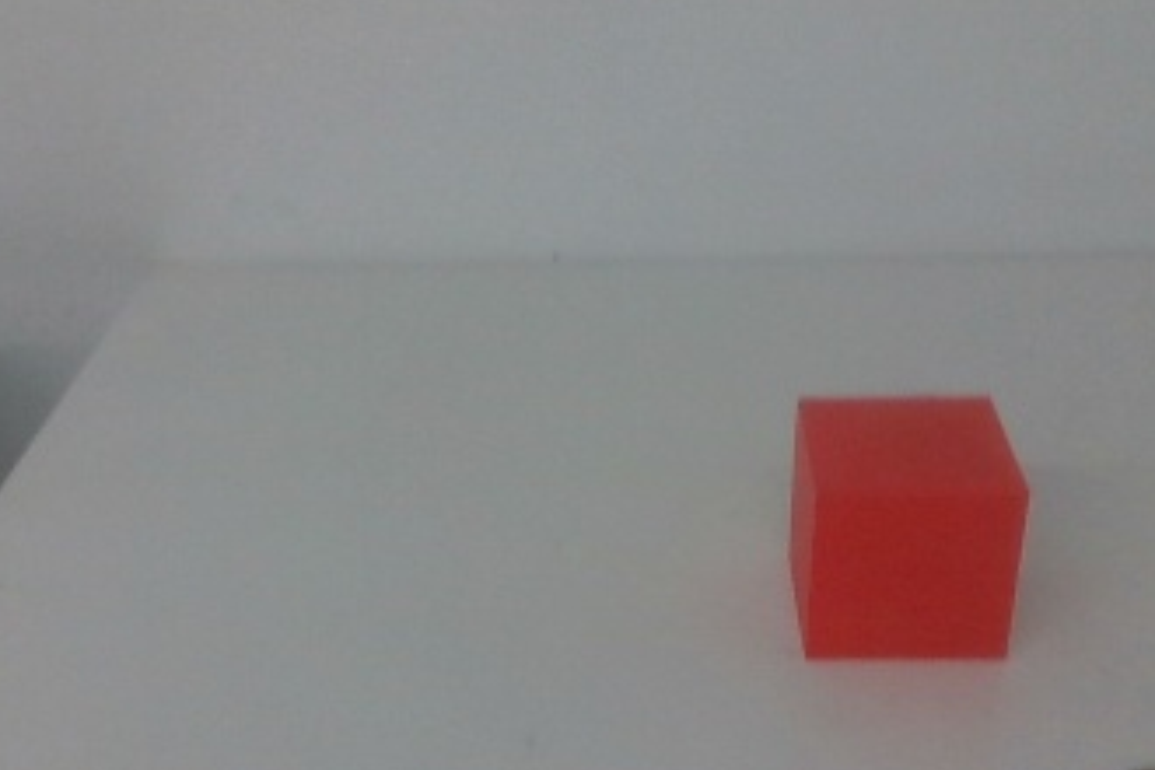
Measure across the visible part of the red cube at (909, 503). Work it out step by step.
True size ≈ 6.6 cm
Edge pixels: (909, 400), (909, 656)
Size in pixels = 656 - 400 = 256 px
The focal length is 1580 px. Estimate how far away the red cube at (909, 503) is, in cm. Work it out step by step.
Distance from the camera = focal length * true size / size in pixels = 1580 * 6.6 / 256 = 40.7 cm
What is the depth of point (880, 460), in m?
0.395
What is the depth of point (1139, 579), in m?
0.435
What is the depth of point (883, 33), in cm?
60.4
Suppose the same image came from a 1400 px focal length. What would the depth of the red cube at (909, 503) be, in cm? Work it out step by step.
Distance from the camera = focal length * true size / size in pixels = 1400 * 6.6 / 256 = 36.1 cm
